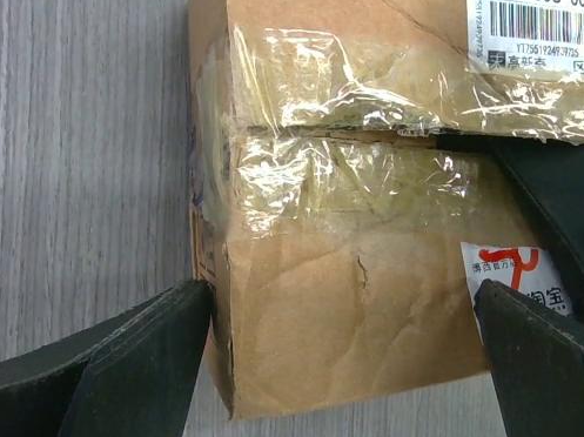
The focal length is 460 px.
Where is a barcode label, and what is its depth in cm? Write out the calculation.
Position in the image: (511, 20)
Edge pixels: (540, 40), (543, 7)
Apparent size = sqrt((543 - 540)^2 + (40 - 7)^2) = 33 px
True size ≈ 1.1 cm
Depth = focal length * true size / apparent size = 460 * 1.1 / 33 = 15.3 cm
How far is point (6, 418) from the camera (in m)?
0.061
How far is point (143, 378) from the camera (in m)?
0.101
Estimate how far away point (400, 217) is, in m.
0.145
